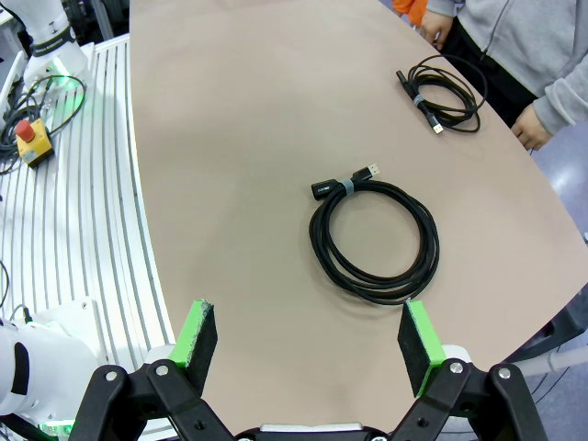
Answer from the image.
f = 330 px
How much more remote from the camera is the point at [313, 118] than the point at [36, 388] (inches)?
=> Around 7.7 inches.
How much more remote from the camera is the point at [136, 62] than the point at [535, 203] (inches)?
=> Around 3.9 inches.
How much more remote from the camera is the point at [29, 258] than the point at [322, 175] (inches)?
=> Around 2.8 inches.
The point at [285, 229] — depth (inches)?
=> Around 14.9 inches.
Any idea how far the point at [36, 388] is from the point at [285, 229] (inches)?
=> Around 14.0 inches.
